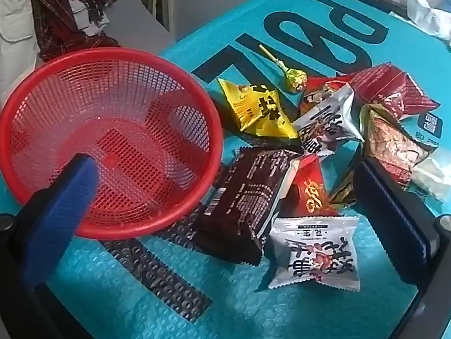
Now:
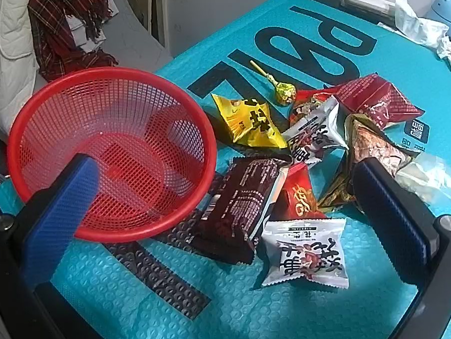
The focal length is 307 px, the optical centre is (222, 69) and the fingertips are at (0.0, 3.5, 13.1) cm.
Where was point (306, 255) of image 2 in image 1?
[316, 256]
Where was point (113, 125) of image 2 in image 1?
[112, 110]
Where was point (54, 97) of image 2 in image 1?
[49, 78]
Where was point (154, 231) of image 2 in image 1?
[154, 227]
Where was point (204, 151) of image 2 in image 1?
[209, 139]
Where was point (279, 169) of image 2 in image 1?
[290, 161]
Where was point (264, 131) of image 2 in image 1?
[274, 120]
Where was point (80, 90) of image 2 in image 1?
[77, 71]
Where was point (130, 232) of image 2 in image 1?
[127, 228]
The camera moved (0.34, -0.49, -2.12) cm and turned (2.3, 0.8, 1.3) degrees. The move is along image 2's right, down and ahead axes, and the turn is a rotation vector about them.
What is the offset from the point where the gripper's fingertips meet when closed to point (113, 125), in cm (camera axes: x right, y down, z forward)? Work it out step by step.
Same point in image 1: (112, 110)
Lens distortion: small
Without the rotation = (112, 110) rotated by (-2.3, -0.8, -1.3) degrees = (108, 125)
Shift in x = 108 - 113 = -5 px, too small to triangulate
Depth by eye ≈ 31.0 cm
Right of the camera ≈ -11.7 cm
Down from the camera ≈ 6.0 cm
From the fingertips = (right, down, depth) - fingertips = (-11.7, 6.0, 31.0) - (0.0, 3.5, 13.1) = (-11.7, 2.5, 17.9) cm
Between the fingers? no
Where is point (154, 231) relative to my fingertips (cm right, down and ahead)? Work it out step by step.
Same point in image 1: (154, 227)
Lens distortion: too large to triangulate
Depth by eye ≈ 18.3 cm
Right of the camera ≈ -4.6 cm
Down from the camera ≈ 10.9 cm
From the fingertips = (right, down, depth) - fingertips = (-4.6, 10.9, 18.3) - (0.0, 3.5, 13.1) = (-4.6, 7.4, 5.2) cm
Between the fingers? no
